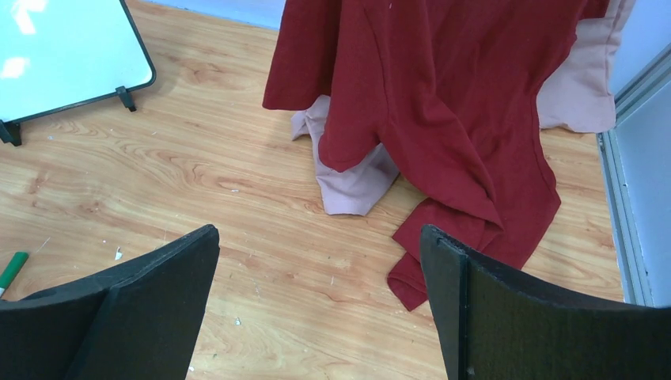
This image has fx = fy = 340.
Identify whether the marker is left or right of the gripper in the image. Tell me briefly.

Confirmed: left.

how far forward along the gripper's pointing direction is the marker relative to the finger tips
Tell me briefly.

It's 105 mm.

